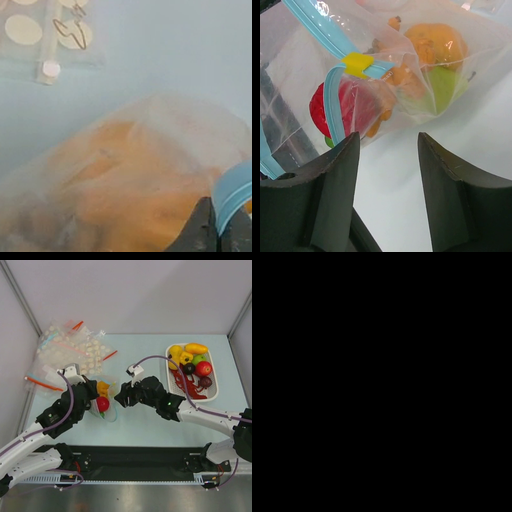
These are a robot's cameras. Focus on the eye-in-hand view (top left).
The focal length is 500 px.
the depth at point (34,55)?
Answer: Estimated at 44.1 centimeters.
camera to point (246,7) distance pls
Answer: The depth is 53.1 centimeters.
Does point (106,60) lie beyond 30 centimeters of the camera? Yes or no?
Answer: yes
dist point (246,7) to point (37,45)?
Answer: 22.7 centimeters
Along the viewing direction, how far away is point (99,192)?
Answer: It's about 32.0 centimeters away.
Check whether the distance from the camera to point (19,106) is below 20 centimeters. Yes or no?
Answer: no
